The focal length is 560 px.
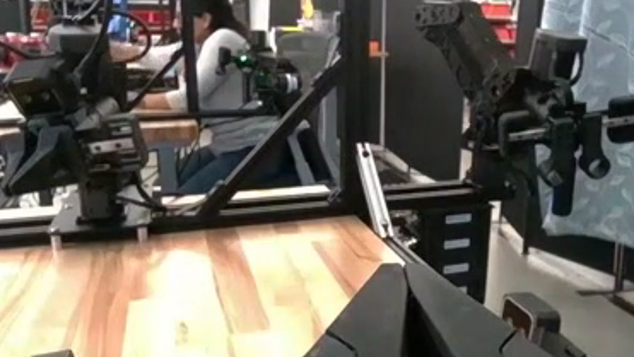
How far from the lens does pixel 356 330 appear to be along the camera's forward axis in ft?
0.245

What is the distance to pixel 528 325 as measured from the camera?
16.93 inches

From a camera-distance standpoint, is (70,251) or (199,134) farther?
(199,134)

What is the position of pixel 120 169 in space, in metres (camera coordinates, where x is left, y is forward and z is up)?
(0.213, 0.618, 0.009)

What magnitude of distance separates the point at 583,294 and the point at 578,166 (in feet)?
6.554

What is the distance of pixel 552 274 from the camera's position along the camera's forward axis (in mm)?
2669

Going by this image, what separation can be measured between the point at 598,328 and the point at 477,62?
5.623ft

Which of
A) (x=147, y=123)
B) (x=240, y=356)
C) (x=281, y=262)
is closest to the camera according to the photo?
(x=240, y=356)

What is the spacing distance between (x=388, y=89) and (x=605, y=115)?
11.915ft

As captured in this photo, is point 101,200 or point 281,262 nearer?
point 281,262

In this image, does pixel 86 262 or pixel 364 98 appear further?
pixel 364 98

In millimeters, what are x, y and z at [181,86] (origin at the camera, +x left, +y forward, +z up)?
(464, 1966, 319)

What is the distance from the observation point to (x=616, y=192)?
227.5cm

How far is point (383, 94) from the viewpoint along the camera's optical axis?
4.370 m

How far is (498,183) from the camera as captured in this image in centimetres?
90.9

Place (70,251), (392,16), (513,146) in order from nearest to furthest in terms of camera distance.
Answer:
(70,251), (513,146), (392,16)

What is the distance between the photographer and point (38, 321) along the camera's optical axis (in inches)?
21.78

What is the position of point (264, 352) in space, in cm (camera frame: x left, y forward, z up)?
(4.6, 48.5, -15.3)

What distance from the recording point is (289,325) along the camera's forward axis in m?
0.532

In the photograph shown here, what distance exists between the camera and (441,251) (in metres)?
0.898

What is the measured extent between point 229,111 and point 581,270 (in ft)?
6.115

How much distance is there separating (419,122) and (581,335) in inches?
83.41

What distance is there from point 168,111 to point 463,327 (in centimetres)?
185.5
